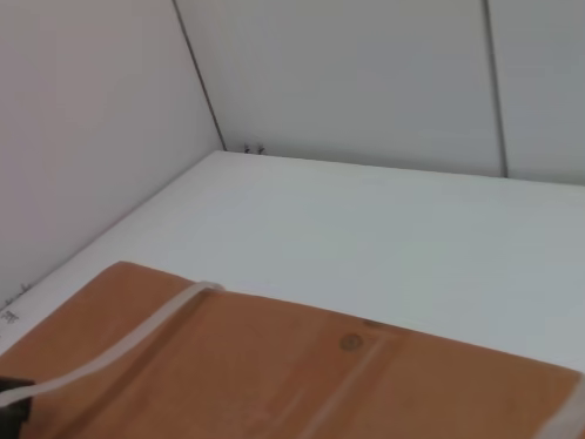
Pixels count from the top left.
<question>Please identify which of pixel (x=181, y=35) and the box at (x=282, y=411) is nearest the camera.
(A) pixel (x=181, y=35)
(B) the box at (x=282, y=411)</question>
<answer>(B) the box at (x=282, y=411)</answer>
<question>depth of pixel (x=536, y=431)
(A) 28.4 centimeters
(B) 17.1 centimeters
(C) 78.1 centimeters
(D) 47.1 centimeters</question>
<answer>(D) 47.1 centimeters</answer>
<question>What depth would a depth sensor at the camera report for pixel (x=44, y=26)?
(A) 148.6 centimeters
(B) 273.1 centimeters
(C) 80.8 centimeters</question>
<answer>(C) 80.8 centimeters</answer>
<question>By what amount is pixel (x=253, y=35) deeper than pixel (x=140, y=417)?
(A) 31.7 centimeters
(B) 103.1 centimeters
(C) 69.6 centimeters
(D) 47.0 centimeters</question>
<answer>(A) 31.7 centimeters</answer>
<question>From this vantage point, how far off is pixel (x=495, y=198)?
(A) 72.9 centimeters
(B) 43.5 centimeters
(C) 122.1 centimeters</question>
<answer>(A) 72.9 centimeters</answer>
